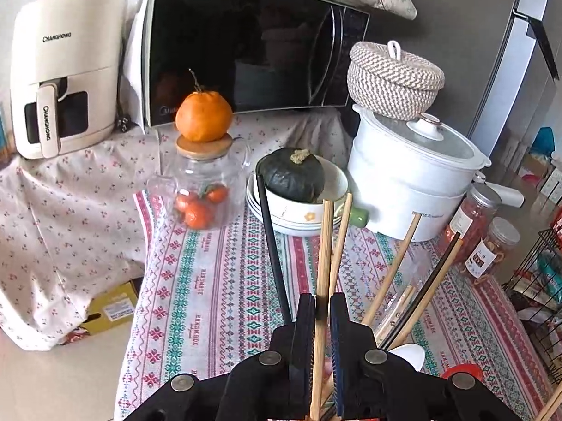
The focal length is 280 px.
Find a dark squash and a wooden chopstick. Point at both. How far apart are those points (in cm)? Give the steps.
Dark squash: pixel (291, 174), depth: about 39.9 cm
Wooden chopstick: pixel (325, 251), depth: about 14.2 cm
Offset in the image plane: about 10.1 cm
Depth offset = 39.9 - 14.2 = 25.7 cm
Total distance = sqrt(offset in the image plane^2 + depth offset^2) = sqrt(10.1^2 + 25.7^2) = 27.6 cm
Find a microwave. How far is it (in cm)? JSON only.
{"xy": [248, 47], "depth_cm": 40.8}
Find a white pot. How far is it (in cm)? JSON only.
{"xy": [404, 186], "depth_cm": 41.3}
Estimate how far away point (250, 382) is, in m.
0.07
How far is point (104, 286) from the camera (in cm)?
44.0
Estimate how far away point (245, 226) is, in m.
0.44
